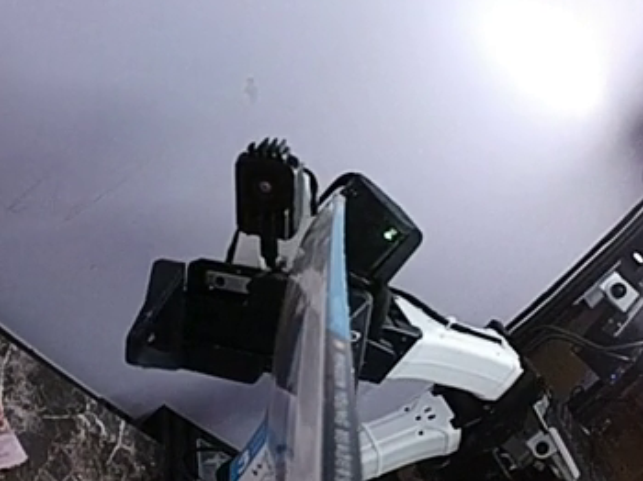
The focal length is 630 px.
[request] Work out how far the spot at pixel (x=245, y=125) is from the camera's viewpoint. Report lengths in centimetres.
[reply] Approx. 68.5 cm
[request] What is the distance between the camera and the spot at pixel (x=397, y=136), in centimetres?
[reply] Approx. 72.7 cm
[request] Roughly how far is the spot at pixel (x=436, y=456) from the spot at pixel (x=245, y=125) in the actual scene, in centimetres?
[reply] Approx. 41.9 cm
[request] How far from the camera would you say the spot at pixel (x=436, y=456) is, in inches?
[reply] Approx. 25.6 in
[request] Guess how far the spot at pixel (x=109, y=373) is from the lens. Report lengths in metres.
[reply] Approx. 0.788 m
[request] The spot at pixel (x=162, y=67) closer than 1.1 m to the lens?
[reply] Yes
